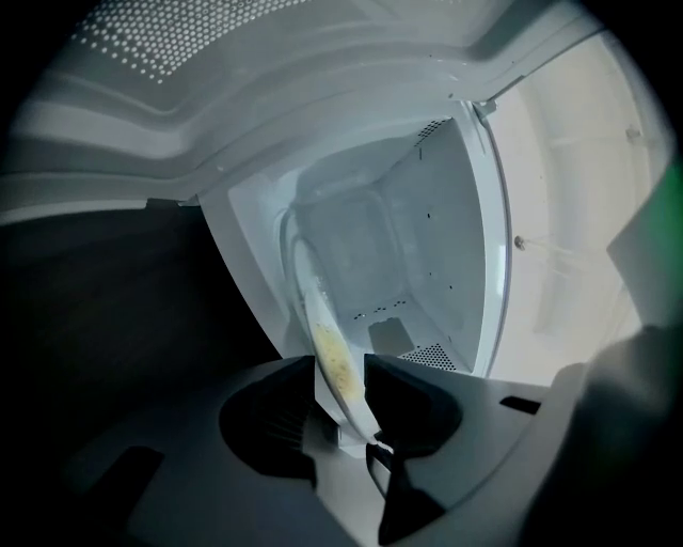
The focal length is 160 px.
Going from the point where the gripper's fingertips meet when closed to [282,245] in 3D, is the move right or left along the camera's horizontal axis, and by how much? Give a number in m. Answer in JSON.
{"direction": "left", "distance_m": 0.067}

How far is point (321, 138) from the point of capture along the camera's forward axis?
0.089 m

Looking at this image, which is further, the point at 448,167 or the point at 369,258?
the point at 369,258

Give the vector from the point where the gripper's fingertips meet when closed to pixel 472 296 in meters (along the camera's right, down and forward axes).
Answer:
(0.136, -0.031, 0.039)

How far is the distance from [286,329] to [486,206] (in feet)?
0.632

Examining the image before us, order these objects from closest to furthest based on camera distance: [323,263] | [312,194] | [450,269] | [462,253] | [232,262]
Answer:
1. [232,262]
2. [462,253]
3. [450,269]
4. [312,194]
5. [323,263]

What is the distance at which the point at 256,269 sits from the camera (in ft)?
0.368

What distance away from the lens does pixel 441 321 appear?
0.822ft

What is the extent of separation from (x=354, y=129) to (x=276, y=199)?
0.355 feet

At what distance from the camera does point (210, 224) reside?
98 mm

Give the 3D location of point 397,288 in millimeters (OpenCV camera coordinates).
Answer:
(140, 32, 389)

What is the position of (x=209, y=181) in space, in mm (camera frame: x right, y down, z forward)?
(-84, -61, 78)

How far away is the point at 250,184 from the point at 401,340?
1.040 ft

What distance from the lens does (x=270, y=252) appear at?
0.426ft

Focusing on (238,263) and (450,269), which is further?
(450,269)

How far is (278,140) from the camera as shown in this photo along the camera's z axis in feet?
0.249

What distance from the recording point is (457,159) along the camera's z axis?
98 millimetres

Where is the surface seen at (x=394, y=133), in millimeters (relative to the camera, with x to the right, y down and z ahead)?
(42, -115, 101)

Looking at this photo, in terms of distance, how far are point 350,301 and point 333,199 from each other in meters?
0.239

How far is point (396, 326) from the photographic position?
319 millimetres

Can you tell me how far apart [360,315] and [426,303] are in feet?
0.506

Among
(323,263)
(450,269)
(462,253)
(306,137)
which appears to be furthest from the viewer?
(323,263)

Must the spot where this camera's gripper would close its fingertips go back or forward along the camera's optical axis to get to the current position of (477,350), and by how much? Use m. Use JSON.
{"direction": "forward", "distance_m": 0.046}

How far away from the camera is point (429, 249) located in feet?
0.754

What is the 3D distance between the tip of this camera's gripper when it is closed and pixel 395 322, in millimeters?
249

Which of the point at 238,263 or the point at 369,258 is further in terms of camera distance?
the point at 369,258

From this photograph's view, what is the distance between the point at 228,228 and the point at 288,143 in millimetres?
71
